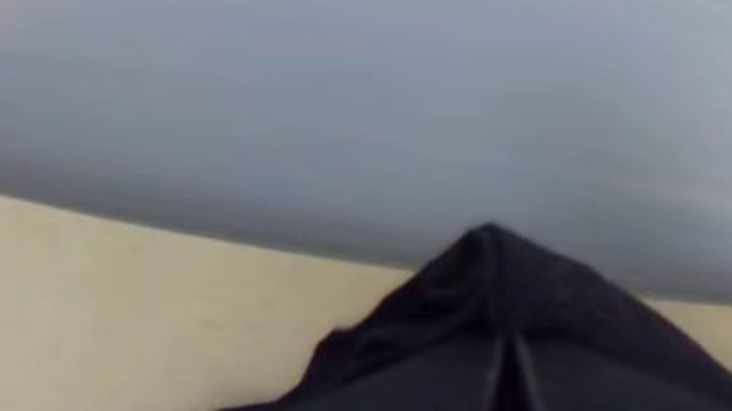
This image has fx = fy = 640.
How far does the camera sit from pixel x=472, y=374? No need to be exact.

8 cm.

What's the z-distance of pixel x=69, y=69 from the camera? No need to be exact.

38 cm.

Pick the farther one: pixel x=572, y=103 or pixel x=300, y=175.

Pixel x=300, y=175.

